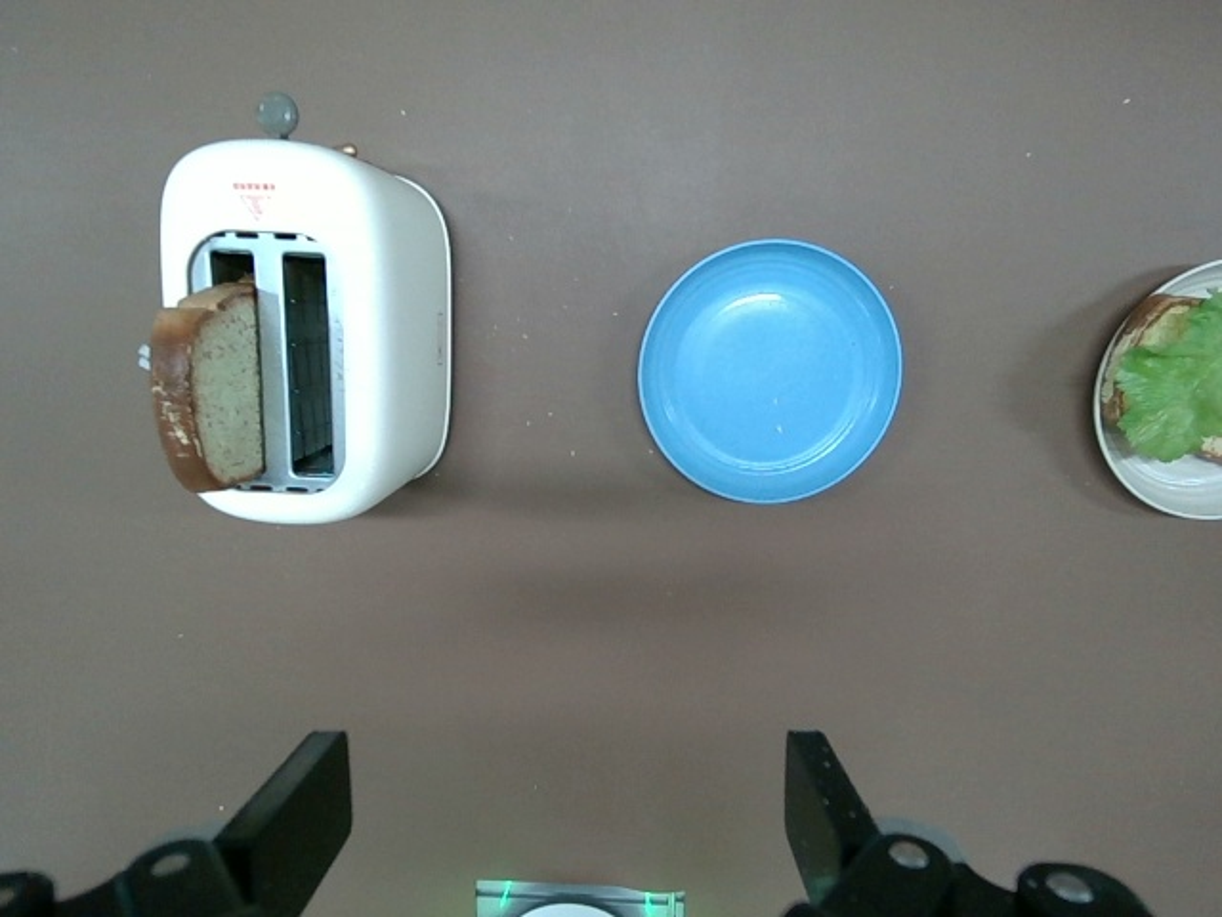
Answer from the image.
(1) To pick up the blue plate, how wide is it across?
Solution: 19.9 centimeters.
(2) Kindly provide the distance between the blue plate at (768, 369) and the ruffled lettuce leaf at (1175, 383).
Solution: 28.5 centimeters.
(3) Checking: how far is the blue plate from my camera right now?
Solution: 57.5 centimeters.
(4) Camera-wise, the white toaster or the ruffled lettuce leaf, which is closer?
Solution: The white toaster.
